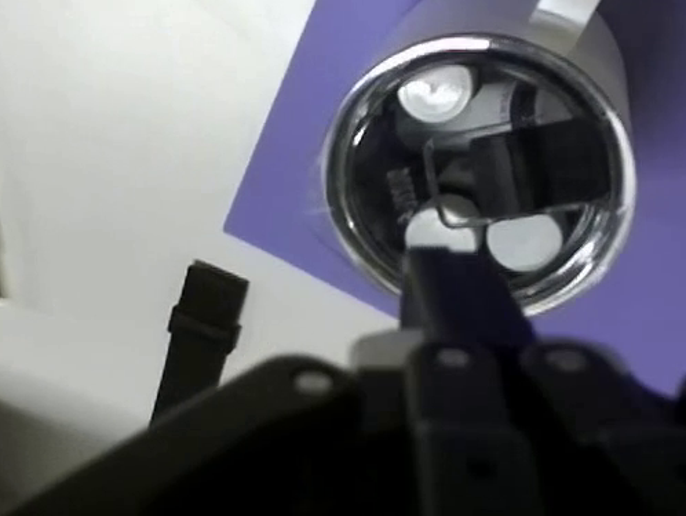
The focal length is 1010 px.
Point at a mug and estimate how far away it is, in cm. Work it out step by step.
Location: (503, 42)
Edges: (332, 126), (627, 112)
Size in the image = √((627 - 332)² + (126 - 112)²) = 295 px
Actual size ≈ 7.9 cm
Depth = focal length · actual size / size in the image = 1010 · 7.9 / 295 = 27.0 cm
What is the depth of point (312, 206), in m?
0.406
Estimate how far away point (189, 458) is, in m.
0.105
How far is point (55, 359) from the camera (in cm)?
47.7
